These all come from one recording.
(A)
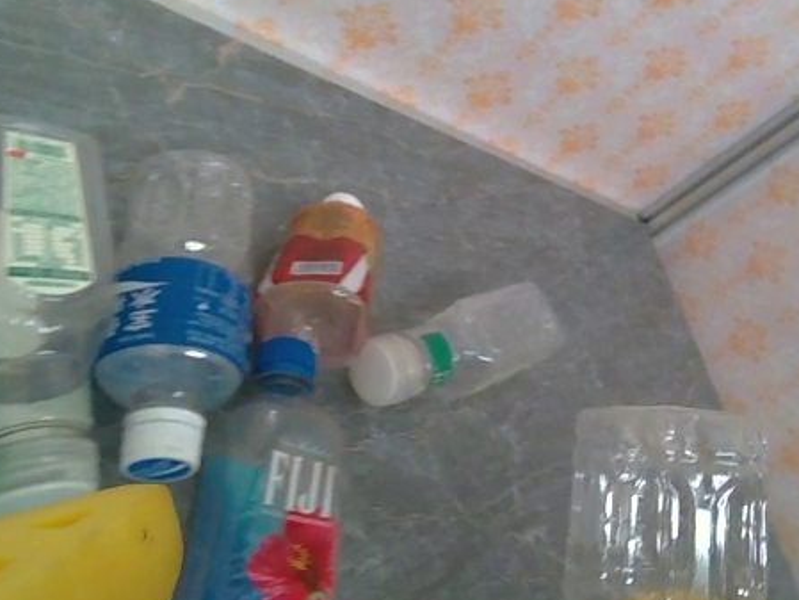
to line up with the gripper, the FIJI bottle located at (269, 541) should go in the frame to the right.
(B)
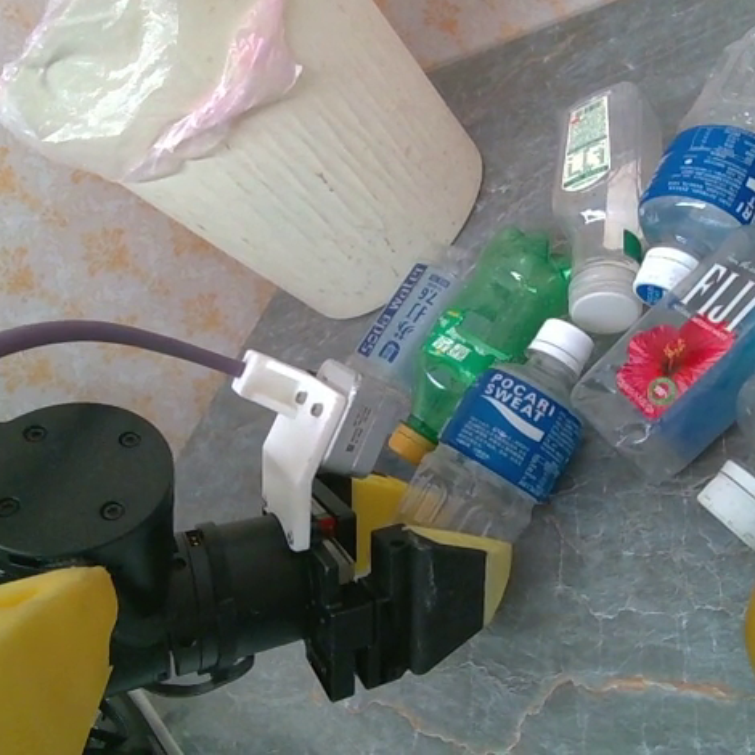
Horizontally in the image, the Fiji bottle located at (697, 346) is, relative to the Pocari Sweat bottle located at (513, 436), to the right.
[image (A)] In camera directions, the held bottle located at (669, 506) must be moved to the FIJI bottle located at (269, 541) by 14.3 cm to the left, 3.8 cm down and 6.7 cm forward.
